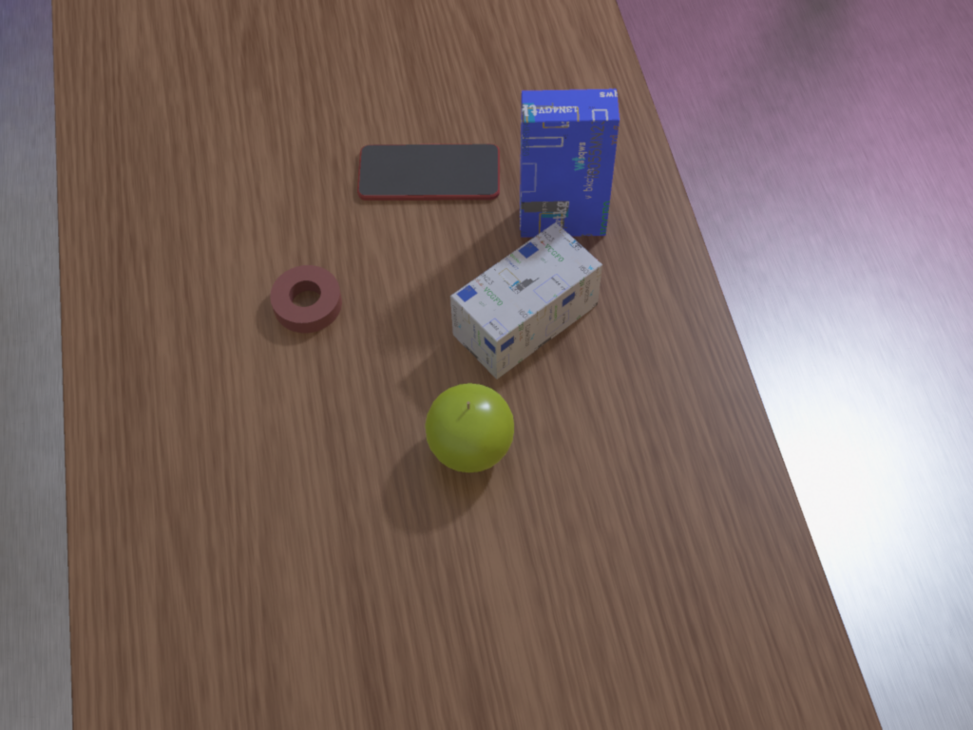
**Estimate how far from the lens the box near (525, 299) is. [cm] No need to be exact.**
114

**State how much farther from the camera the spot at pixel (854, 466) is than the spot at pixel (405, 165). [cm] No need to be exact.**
64

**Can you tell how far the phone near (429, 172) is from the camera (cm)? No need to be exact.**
130

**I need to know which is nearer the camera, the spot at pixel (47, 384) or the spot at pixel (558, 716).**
spot at pixel (558, 716)

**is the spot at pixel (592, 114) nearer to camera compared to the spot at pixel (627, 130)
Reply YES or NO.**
YES.

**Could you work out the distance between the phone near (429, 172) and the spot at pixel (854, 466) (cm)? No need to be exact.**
99

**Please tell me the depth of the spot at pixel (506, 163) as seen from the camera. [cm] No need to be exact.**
132

